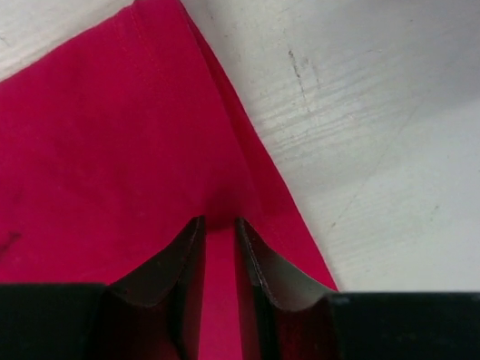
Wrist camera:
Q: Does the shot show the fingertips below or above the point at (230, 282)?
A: above
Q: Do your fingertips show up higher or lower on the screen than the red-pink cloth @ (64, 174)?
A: lower
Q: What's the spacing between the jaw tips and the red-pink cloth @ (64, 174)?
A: 6.8 centimeters
